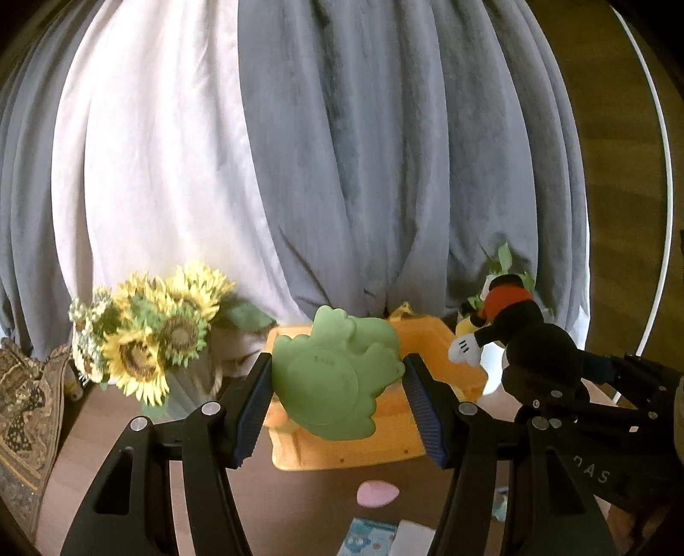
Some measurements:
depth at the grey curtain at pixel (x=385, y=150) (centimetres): 40.7
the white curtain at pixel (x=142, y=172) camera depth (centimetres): 32.0
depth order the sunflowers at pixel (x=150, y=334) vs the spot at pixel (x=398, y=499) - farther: spot at pixel (x=398, y=499)
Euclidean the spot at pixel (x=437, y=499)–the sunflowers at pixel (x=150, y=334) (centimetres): 40.2
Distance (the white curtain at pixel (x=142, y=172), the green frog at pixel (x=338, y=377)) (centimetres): 46.4
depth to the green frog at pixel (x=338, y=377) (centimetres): 10.1
